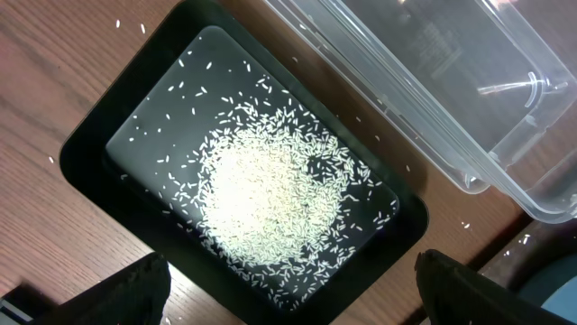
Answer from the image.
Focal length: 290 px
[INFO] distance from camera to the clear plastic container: 26.5 cm.
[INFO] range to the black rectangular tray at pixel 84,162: 25.4 cm.
